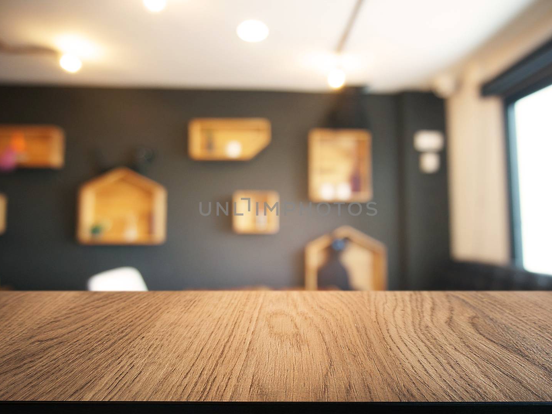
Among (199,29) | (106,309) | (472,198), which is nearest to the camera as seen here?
(106,309)

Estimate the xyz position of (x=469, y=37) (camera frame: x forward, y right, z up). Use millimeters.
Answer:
(2497, 1499, 1316)

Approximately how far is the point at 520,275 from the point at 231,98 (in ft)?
10.1

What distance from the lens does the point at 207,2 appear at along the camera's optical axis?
2.11m

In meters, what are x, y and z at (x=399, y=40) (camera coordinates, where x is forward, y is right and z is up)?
(2.54, 0.97, 1.30)

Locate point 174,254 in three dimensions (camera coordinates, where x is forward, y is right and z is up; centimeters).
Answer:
(353, -107, -51)

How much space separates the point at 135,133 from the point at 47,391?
12.2 feet

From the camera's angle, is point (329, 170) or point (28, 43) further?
point (329, 170)

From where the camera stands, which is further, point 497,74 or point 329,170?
point 329,170

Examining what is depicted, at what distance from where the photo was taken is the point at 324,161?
3.62 meters

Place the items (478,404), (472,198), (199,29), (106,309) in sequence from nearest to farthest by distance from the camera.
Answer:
(478,404) → (106,309) → (199,29) → (472,198)

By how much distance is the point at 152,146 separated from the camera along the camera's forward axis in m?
3.58

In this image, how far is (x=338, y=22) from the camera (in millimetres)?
2297

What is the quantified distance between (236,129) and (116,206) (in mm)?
1508

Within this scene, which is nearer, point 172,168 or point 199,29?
point 199,29

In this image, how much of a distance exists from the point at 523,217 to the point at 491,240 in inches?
13.2

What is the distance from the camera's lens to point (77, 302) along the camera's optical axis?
39 centimetres

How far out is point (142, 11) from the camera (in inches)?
87.8

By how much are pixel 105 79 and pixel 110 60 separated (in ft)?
1.69

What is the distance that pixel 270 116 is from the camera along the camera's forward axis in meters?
3.61

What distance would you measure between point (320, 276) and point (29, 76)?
142 inches

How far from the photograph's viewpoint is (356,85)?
11.2 ft

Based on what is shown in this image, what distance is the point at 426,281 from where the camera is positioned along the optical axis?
3.46 meters
